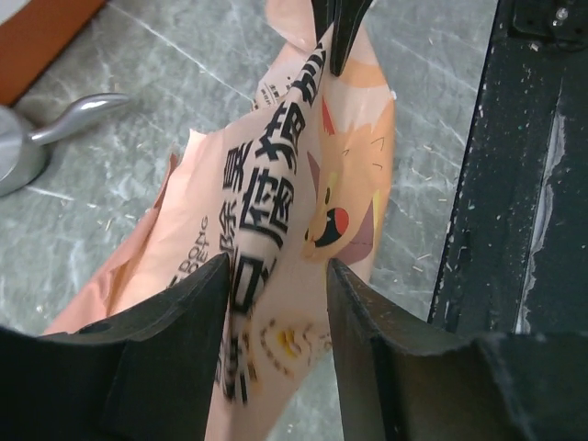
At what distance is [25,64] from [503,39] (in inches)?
17.63

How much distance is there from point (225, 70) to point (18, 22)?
0.18m

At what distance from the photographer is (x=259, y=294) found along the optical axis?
0.467 ft

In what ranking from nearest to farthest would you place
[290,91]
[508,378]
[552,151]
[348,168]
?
[508,378] → [290,91] → [348,168] → [552,151]

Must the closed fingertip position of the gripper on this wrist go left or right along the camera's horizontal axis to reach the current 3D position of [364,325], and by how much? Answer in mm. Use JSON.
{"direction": "right", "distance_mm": 22}

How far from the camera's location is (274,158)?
0.14 metres

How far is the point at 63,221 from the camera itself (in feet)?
1.08

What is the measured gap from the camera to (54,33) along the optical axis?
344 mm

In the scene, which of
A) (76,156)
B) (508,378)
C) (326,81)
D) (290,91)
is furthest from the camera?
(76,156)

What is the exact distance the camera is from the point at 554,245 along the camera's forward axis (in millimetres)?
280

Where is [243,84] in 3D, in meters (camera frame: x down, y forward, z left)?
(-0.131, 0.341, 0.047)

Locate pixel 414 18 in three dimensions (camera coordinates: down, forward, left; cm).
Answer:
(-19.4, 33.9, -11.6)

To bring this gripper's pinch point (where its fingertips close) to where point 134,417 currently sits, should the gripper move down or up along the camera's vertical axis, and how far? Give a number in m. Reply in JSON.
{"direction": "down", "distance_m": 0.018}

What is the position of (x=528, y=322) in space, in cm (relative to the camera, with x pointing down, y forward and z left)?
(7.6, 27.0, -17.9)

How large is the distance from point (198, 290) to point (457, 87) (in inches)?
12.25

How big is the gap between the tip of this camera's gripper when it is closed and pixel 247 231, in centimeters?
2.1

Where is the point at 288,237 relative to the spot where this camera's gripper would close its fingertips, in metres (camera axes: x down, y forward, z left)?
(-0.011, 0.005, -0.004)

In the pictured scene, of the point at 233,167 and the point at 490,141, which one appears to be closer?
the point at 233,167

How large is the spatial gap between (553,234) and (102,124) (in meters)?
0.41

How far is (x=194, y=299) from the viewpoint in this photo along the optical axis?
3.87 inches

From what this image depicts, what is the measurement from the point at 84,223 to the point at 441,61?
360mm

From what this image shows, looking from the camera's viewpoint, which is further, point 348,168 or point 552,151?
point 552,151

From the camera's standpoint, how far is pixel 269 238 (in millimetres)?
140

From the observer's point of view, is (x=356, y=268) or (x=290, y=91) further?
(x=356, y=268)

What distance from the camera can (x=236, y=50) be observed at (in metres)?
0.35

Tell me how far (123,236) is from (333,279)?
0.834ft

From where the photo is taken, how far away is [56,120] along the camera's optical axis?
311 mm
